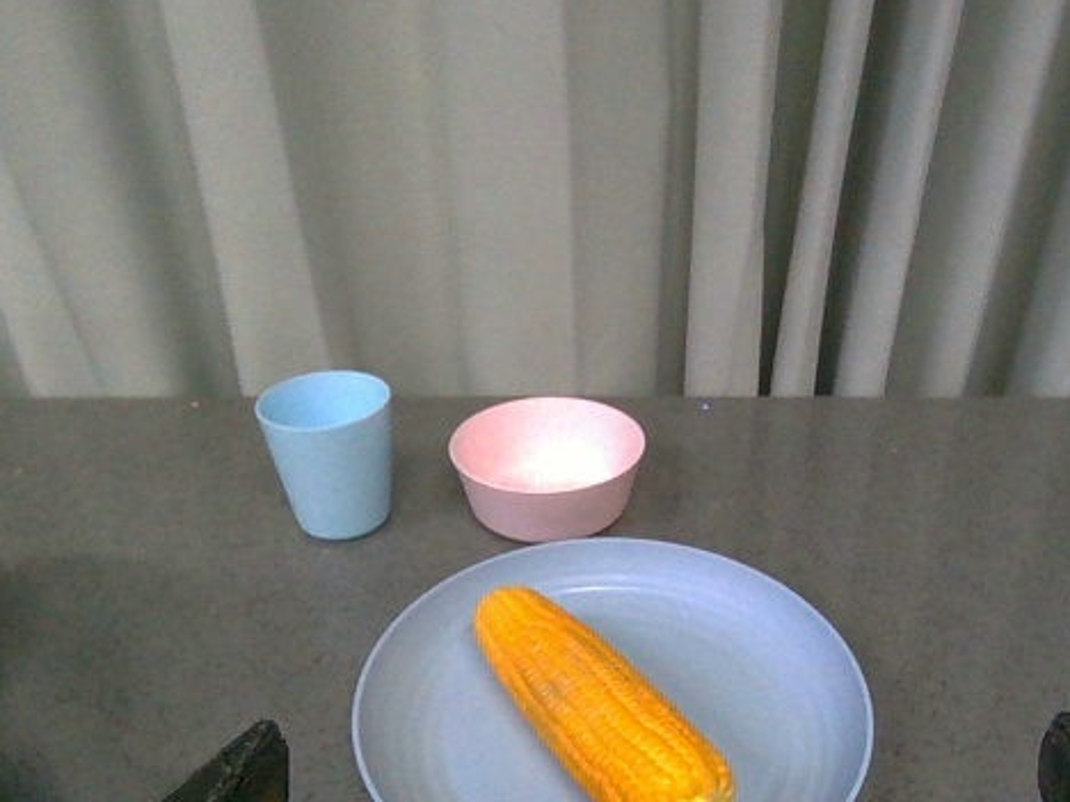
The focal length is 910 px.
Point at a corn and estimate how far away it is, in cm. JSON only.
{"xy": [602, 716], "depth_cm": 36.5}
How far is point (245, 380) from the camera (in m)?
0.730
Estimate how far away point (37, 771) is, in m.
0.403
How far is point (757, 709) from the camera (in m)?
0.427
